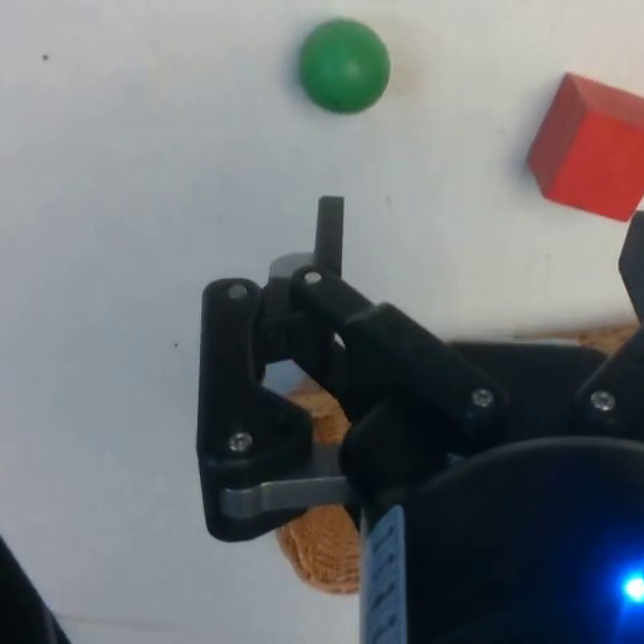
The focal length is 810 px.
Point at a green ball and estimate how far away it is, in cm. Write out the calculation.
Location: (345, 66)
Endpoints: (299, 65), (389, 65)
Span in the image = 389 - 299 = 90 px
Actual span ≈ 4.2 cm
Depth = focal length × actual span / span in the image = 810 × 4.2 / 90 = 37.8 cm
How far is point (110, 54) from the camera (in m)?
0.411
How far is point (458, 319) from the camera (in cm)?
51.8
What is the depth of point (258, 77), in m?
0.420
